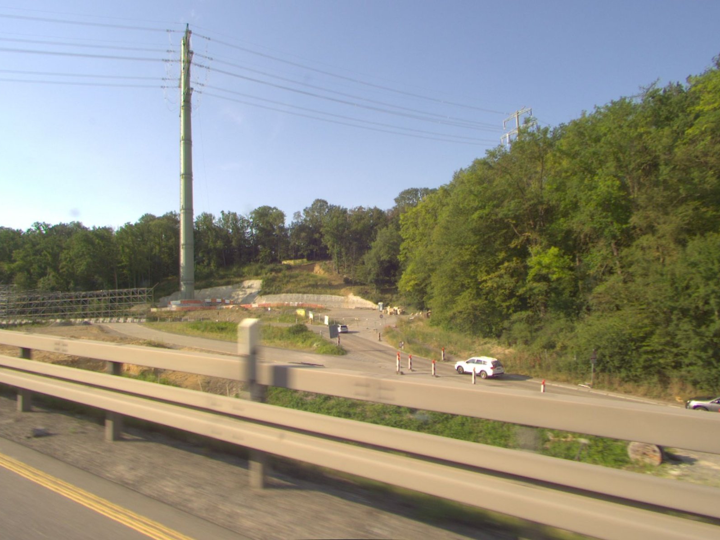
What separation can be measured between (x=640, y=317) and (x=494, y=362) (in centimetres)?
1143

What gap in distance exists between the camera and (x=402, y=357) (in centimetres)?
5046

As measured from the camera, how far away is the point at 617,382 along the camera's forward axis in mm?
35152

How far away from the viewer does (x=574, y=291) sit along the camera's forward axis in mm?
52211

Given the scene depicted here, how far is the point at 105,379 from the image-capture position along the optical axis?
4012 cm

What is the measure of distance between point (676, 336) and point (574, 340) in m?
7.16

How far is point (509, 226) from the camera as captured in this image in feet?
170

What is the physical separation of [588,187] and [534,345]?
1468 cm

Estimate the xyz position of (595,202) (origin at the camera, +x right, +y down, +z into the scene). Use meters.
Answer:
(20.09, -5.53, 38.53)

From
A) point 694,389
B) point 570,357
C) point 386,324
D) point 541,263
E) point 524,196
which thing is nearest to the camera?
point 694,389

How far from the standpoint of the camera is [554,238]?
4814 centimetres

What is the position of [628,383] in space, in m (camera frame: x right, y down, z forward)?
(20.82, 8.47, 34.73)

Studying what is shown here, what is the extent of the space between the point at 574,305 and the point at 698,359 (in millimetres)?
14915

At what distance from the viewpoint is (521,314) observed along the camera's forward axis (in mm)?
47041

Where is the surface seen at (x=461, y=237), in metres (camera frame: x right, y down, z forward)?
(11.76, -3.55, 51.61)

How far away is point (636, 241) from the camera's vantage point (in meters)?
44.4

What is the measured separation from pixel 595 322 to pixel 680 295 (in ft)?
38.2

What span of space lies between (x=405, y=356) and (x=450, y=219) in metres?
18.0

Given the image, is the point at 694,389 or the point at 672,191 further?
the point at 672,191

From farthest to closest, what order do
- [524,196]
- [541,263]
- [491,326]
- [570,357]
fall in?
[491,326] → [524,196] → [541,263] → [570,357]

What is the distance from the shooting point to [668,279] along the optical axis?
103 ft

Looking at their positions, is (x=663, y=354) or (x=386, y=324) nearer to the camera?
(x=663, y=354)

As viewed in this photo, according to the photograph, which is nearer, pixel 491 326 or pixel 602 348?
pixel 602 348
